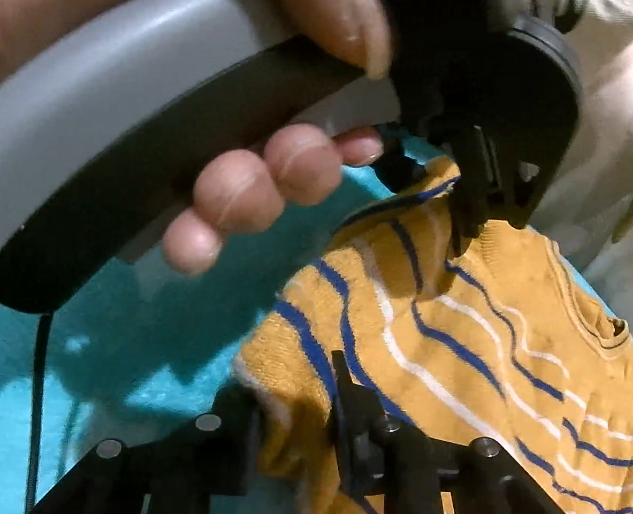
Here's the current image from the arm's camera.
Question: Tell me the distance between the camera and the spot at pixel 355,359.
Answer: Around 0.121 m

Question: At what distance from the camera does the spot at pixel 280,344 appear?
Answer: Around 0.099 m

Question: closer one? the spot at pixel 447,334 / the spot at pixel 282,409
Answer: The spot at pixel 282,409

